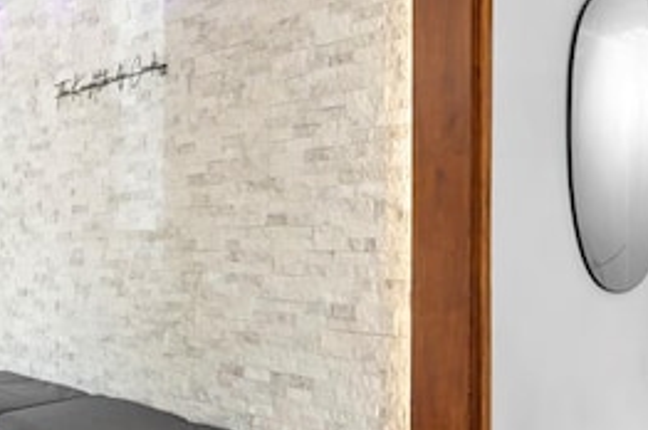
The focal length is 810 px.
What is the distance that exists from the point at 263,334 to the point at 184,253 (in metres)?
0.65

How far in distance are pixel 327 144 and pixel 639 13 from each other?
1251 millimetres

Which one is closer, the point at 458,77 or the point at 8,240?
the point at 458,77

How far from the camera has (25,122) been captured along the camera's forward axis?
4748 millimetres

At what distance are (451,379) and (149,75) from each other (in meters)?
2.17

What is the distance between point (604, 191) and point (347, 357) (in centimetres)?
106

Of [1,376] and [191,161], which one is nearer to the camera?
[191,161]

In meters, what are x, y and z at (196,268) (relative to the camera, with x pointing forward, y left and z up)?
(3.43, 0.54, -0.23)

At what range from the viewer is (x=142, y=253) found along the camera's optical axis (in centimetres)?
377

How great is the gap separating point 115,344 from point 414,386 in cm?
199

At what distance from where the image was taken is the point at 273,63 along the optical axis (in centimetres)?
306

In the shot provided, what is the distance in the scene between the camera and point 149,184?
374 cm

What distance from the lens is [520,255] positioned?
97.2 inches

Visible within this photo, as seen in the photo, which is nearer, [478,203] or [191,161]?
[478,203]

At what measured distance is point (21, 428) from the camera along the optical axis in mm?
3382

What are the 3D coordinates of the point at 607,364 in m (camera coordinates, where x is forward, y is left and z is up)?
(2.86, -1.00, -0.53)

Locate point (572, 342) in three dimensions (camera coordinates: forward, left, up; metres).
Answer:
(2.69, -0.83, -0.42)

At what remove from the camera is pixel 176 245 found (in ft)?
11.7

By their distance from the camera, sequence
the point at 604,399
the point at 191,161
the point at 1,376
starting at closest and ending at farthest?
the point at 604,399
the point at 191,161
the point at 1,376

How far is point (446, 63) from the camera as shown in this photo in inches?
93.1

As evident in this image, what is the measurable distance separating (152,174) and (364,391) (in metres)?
1.60

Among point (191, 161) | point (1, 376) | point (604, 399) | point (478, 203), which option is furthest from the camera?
point (1, 376)

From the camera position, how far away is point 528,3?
8.28 feet
